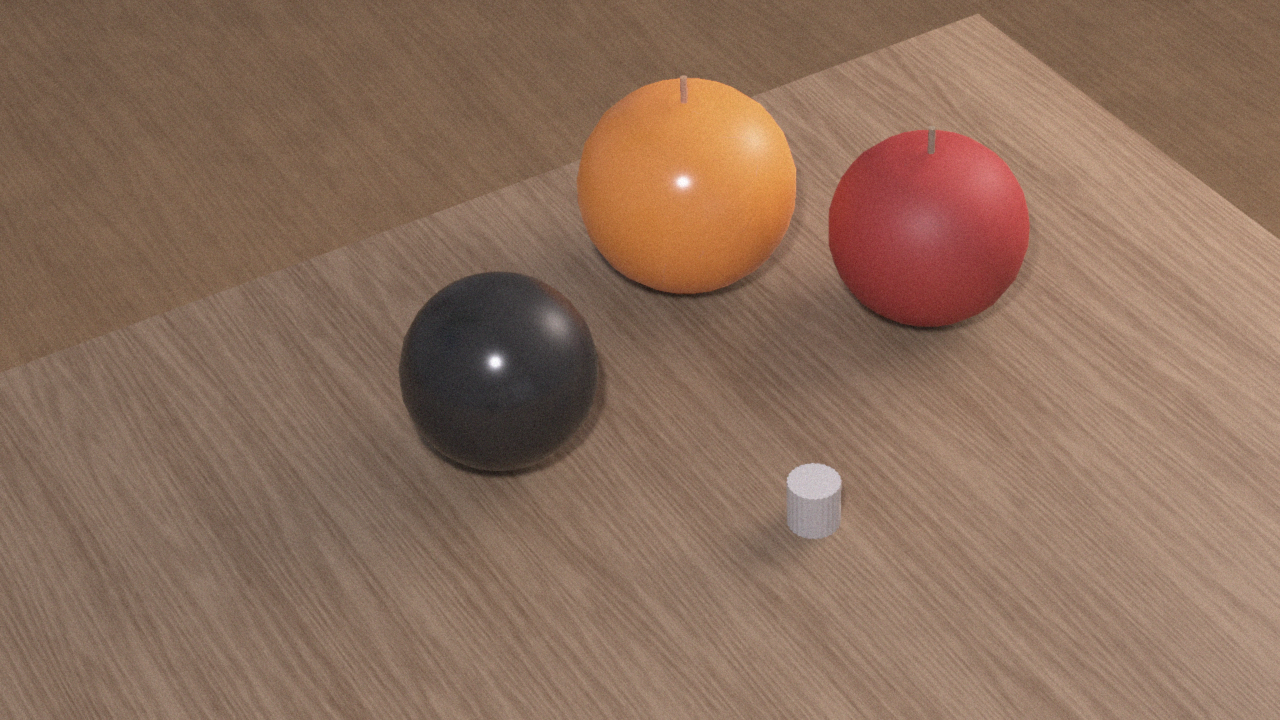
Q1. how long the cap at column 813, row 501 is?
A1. around 0.9 inches

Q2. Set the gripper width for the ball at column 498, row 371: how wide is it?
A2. around 2.6 inches

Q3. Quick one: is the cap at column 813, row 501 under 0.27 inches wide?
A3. no

